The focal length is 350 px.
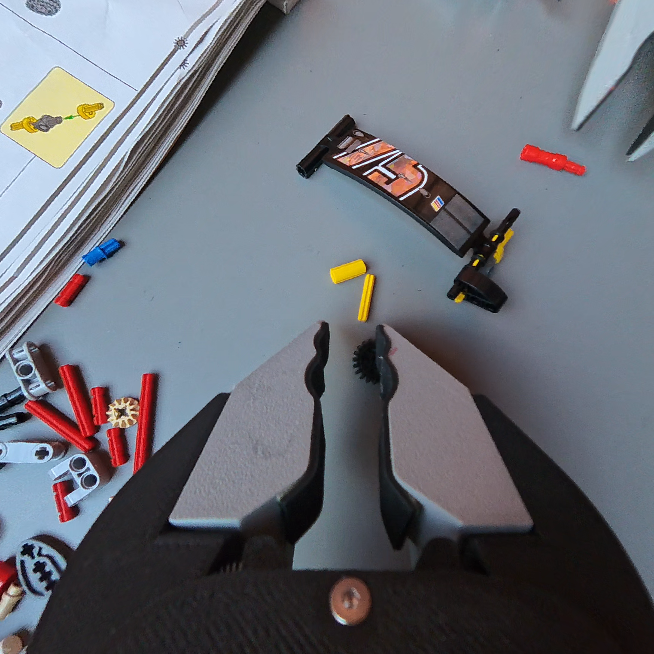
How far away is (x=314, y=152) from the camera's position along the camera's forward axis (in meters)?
0.181

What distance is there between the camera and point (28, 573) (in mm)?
131

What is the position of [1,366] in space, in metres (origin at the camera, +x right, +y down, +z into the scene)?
(-0.133, 0.018, 0.154)

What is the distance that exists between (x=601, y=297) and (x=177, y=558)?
0.220 meters

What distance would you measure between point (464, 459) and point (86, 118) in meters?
0.203

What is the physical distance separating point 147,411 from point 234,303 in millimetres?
59

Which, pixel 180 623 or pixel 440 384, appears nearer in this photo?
pixel 180 623

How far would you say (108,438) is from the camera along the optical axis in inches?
5.69

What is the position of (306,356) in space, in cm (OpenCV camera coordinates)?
(-0.6, 1.0, 10.9)

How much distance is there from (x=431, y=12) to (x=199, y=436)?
0.875 feet

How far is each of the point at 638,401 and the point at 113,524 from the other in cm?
22.6

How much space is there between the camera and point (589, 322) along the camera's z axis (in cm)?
17.5

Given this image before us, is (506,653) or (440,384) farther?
(440,384)

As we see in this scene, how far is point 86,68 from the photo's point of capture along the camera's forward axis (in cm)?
17.4

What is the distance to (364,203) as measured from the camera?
0.184 meters

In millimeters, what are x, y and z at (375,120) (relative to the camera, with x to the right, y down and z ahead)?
(28, -110, 197)

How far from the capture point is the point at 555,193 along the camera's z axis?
19.3 cm

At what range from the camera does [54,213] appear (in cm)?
16.0

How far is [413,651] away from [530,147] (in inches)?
9.09

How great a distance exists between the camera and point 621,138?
0.674 feet
